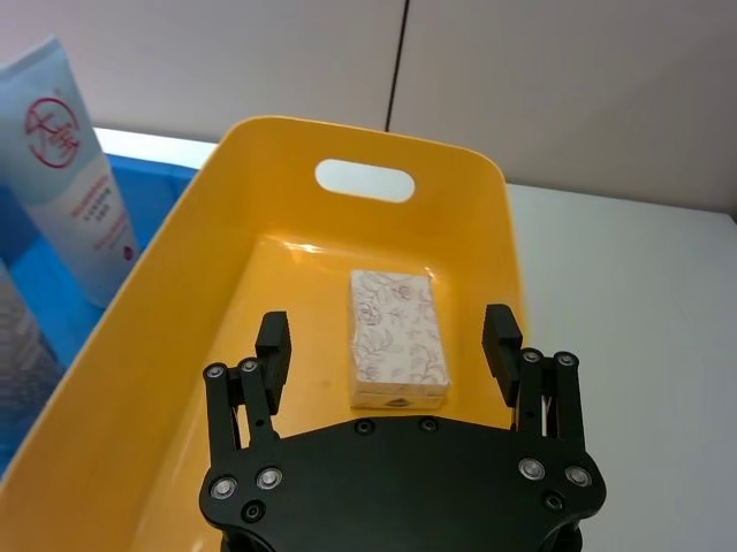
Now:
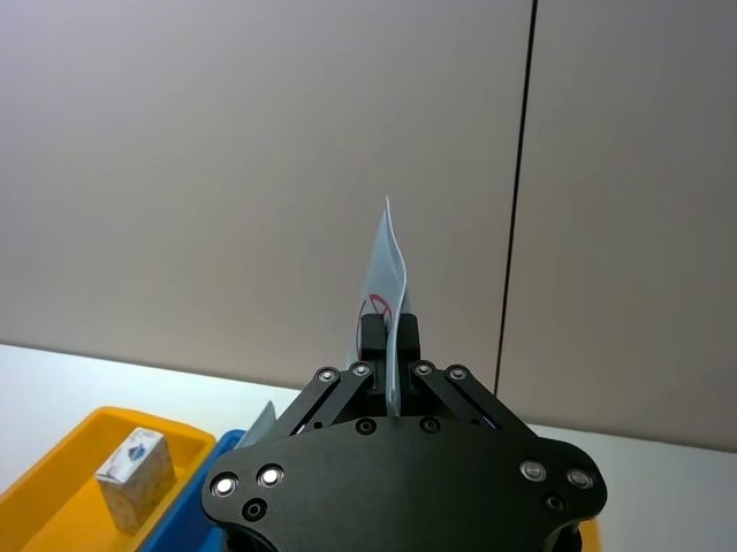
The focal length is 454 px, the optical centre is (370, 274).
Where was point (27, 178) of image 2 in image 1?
out of view
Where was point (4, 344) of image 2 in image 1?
out of view
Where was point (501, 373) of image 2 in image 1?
[399, 103]
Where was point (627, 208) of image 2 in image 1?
out of view
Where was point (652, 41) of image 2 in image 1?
out of view
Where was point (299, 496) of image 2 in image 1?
on the gripper
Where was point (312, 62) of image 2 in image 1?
out of view
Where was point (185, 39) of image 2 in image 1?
out of view
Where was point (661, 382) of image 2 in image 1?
[565, 117]
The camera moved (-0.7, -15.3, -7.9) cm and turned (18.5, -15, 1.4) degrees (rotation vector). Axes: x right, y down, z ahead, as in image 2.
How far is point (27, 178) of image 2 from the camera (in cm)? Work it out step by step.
Same point in image 1: out of view, so can't triangulate
Depth ≈ 59.5 cm
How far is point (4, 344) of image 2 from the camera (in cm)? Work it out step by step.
Same point in image 1: out of view, so can't triangulate
Depth ≈ 79.3 cm
